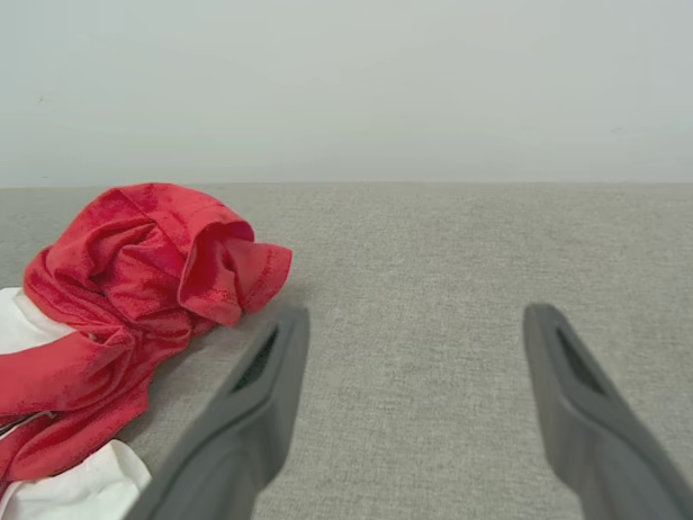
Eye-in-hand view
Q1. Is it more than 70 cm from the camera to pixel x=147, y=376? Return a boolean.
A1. False

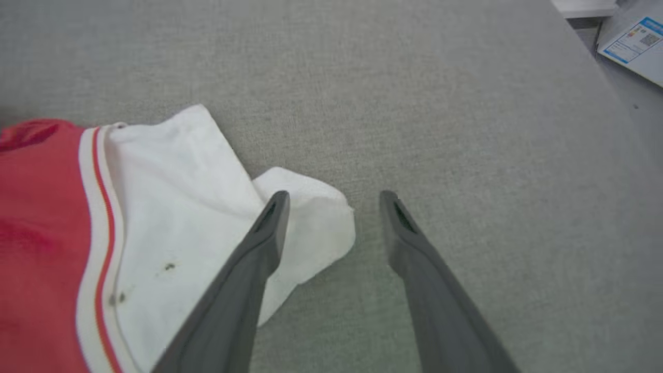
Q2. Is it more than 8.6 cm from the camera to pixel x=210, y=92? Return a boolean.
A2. True

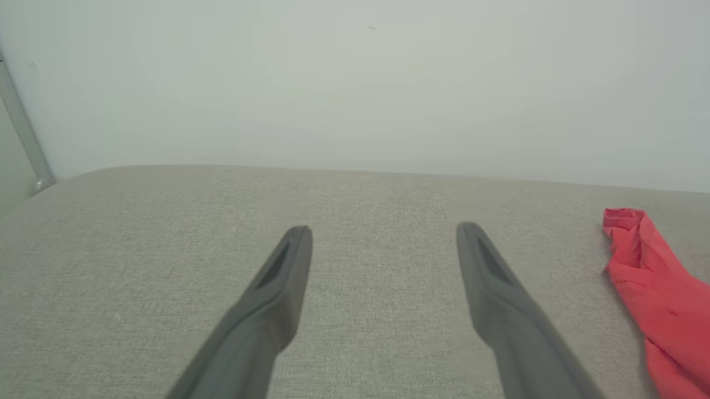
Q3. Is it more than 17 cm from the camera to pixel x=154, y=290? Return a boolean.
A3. True

